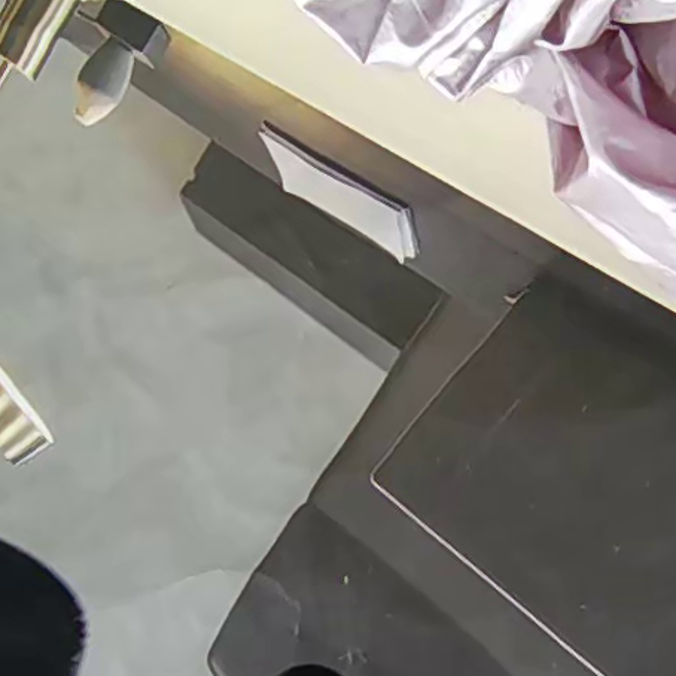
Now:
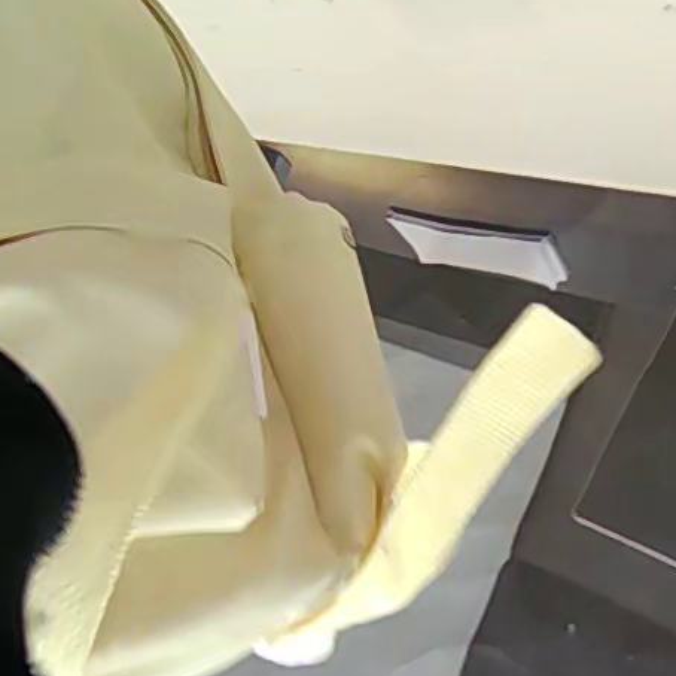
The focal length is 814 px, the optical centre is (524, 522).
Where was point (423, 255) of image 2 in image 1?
[287, 182]
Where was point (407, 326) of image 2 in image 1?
[258, 251]
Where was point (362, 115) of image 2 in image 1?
[248, 40]
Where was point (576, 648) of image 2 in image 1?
[345, 594]
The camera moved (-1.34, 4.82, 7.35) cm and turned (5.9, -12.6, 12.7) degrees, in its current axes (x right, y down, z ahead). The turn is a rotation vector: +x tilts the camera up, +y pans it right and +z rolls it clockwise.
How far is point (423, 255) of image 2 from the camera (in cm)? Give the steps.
Same point in image 1: (287, 182)
Lens distortion: small
With the camera's turn undone = (287, 182) rotated by (-5.9, 12.6, -12.7) degrees = (422, 325)
Disparity in y = 325 - 255 = 70 px
Pixels from centre = 325 - 522 = -197 px
Depth = (focal length * move down - pixels from centre * move ahead) / disparity = (814 * 4.82 - (-197) * 7.35) / 70 = (3923.48 - (-1447.95)) / 70 = 5371.43 / 70 = 76.7 cm
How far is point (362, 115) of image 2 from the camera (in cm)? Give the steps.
Same point in image 1: (248, 40)
Lens distortion: small
With the camera's turn undone = (248, 40) rotated by (-5.9, 12.6, -12.7) degrees = (365, 215)
Disparity in y = 215 - 115 = 100 px
Pixels from centre = 215 - 522 = -307 px
Depth = (focal length * move down - pixels from centre * move ahead) / disparity = (814 * 4.82 - (-307) * 7.35) / 100 = (3923.48 - (-2256.45)) / 100 = 6179.93 / 100 = 61.8 cm
